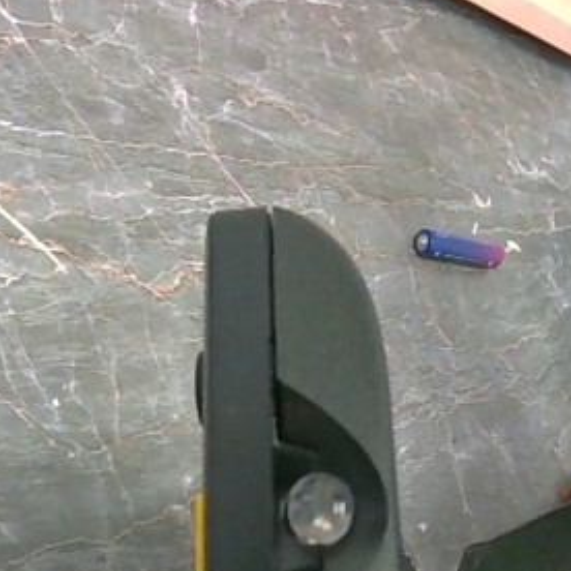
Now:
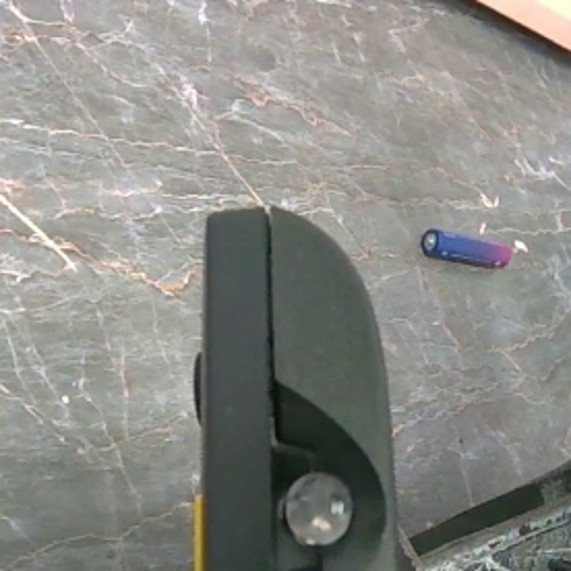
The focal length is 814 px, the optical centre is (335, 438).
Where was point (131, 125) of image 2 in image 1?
[121, 126]
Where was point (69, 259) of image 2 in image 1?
[59, 261]
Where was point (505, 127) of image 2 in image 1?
[497, 127]
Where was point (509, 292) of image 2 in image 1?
[502, 292]
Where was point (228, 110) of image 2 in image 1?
[219, 111]
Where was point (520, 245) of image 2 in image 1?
[512, 245]
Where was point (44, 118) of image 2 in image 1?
[33, 120]
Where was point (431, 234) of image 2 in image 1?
[423, 235]
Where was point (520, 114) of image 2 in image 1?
[512, 114]
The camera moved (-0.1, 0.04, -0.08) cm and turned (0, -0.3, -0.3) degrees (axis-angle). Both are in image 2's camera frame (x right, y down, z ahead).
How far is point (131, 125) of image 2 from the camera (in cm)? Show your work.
Same point in image 1: (121, 126)
Lens distortion: small
With the camera's turn undone = (121, 126) rotated by (0, 0.3, 0.3) degrees = (127, 125)
Shift in x = 127 - 131 = -4 px, too small to triangulate
Depth ≈ 25.9 cm
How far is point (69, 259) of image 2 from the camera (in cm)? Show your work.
Same point in image 1: (59, 261)
Lens distortion: small
With the camera's turn undone = (59, 261) rotated by (0, 0.3, 0.3) degrees = (65, 260)
Shift in x = 65 - 69 = -4 px, too small to triangulate
Depth ≈ 23.0 cm
